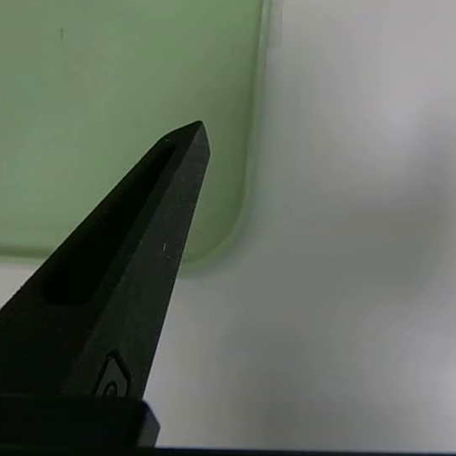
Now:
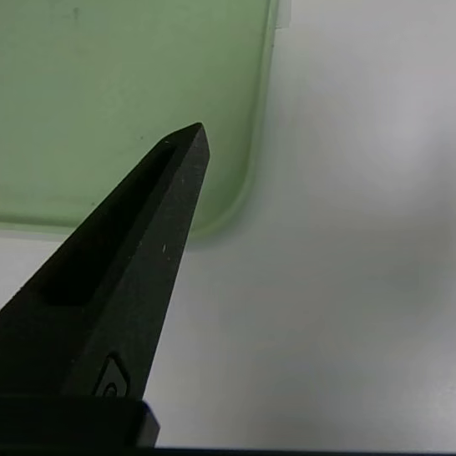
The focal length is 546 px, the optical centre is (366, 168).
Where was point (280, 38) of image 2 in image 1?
[272, 56]
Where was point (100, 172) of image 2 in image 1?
[93, 200]
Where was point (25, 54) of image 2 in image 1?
[11, 78]
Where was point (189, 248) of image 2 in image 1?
[186, 276]
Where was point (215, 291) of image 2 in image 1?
[214, 319]
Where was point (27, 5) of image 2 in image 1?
[11, 26]
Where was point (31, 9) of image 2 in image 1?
[14, 30]
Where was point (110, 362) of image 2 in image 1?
on the gripper
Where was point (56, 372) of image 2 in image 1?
on the gripper
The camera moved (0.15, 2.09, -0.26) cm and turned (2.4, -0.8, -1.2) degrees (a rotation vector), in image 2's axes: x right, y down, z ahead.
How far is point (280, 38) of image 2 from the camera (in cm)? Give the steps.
In image 1: (272, 56)
Lens distortion: small
With the camera's turn undone = (272, 56) rotated by (-2.4, 0.8, 1.2) degrees = (283, 78)
Shift in y = 78 - 38 = 40 px
Pixels from centre = 78 - 168 = -90 px
Depth = (focal length * move down - pixels from centre * move ahead) / shift = (546 * 2.09 - (-90) * (-0.26)) / 40 = (1141.14 - 23.4) / 40 = 1117.74 / 40 = 27.9 cm
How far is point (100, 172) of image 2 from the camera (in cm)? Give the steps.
In image 1: (93, 200)
Lens distortion: small
With the camera's turn undone = (93, 200) rotated by (-2.4, 0.8, 1.2) degrees = (101, 217)
Shift in y = 217 - 172 = 45 px
Pixels from centre = 217 - 168 = 49 px
Depth = (focal length * move down - pixels from centre * move ahead) / shift = (546 * 2.09 - 49 * (-0.26)) / 45 = (1141.14 - (-12.74)) / 45 = 1153.88 / 45 = 25.6 cm
